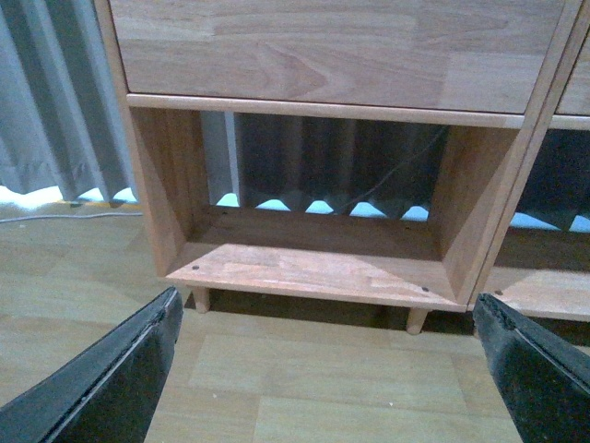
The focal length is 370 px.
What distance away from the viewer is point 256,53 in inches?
18.87

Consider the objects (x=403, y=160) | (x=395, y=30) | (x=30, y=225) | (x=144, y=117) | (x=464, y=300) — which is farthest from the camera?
(x=30, y=225)

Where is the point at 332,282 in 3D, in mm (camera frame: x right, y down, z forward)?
(75, 112, 737)

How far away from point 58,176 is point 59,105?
0.213 metres

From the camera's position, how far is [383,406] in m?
0.653

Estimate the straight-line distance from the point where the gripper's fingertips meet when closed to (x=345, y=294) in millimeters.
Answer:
629

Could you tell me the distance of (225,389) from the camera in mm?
678

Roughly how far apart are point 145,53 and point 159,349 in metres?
0.518

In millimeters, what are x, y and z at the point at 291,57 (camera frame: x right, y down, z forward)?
(-4, -219, 476)

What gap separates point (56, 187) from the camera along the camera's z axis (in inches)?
48.91

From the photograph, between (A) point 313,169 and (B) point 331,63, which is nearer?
(B) point 331,63

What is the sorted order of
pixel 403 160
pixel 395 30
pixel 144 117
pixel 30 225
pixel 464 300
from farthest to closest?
pixel 30 225, pixel 403 160, pixel 464 300, pixel 144 117, pixel 395 30

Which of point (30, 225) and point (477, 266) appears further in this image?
point (30, 225)

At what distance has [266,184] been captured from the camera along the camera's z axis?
98.7 cm

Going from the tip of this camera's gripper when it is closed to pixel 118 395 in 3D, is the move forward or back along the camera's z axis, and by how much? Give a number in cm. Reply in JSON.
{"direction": "back", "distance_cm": 3.0}

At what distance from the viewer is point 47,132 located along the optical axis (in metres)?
1.027

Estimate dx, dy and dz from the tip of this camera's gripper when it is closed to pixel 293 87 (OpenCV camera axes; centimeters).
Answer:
(-1.0, -20.9, 39.3)

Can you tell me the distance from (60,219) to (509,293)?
1.244 metres

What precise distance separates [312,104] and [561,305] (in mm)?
600

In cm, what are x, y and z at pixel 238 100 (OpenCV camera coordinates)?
(-7.9, -17.6, 51.2)

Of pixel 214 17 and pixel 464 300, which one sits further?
pixel 464 300

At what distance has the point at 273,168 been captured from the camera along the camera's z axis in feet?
3.158

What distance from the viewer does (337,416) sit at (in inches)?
25.05

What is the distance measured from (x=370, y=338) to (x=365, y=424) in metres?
0.187

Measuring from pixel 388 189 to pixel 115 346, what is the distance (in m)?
0.934

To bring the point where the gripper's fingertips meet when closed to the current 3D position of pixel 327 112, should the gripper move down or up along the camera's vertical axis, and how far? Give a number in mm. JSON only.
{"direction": "up", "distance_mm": 178}

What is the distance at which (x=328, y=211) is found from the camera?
999 mm
